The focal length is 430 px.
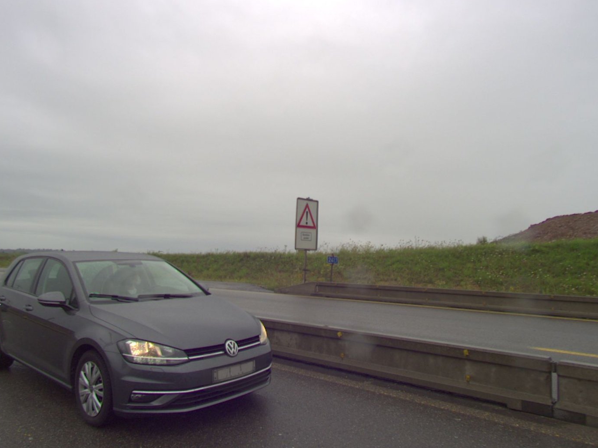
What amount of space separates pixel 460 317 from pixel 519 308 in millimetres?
1786

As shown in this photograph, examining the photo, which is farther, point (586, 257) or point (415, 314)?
point (586, 257)

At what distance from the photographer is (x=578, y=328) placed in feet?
32.5

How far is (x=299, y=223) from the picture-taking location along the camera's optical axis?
1705 cm

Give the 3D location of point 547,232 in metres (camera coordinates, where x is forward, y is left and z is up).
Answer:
(28.42, -15.71, -0.58)

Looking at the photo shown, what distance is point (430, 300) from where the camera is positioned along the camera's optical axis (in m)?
12.1

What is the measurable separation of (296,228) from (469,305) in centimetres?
711

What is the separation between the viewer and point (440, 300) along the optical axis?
1198 centimetres

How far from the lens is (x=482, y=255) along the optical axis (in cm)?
2008

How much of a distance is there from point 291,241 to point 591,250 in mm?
11702

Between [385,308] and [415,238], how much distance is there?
14397mm

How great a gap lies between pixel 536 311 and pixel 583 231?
20.1 meters

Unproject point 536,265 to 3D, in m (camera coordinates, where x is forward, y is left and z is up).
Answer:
(17.75, -9.39, -1.61)

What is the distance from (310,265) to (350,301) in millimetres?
12771

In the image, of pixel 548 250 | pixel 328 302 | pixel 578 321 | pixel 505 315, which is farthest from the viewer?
pixel 548 250

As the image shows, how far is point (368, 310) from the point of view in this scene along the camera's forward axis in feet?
36.4

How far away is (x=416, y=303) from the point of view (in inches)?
485

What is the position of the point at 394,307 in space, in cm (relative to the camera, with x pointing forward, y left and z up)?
(1191, -258, -222)

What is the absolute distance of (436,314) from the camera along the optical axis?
10.6 meters

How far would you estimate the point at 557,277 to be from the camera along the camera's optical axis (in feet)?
55.0

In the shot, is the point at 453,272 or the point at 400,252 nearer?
the point at 453,272

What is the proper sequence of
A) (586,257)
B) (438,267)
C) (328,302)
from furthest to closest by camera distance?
(438,267) > (586,257) > (328,302)
